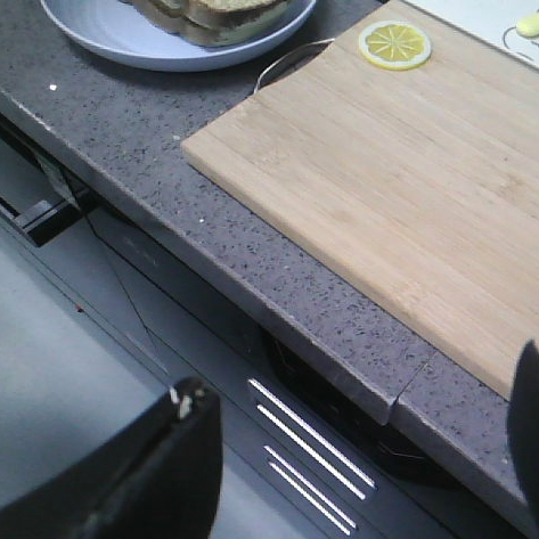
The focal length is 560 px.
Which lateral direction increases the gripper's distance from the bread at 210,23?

Right.

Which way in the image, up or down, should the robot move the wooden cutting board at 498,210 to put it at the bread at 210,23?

Up.

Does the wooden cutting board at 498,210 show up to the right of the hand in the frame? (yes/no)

Yes.

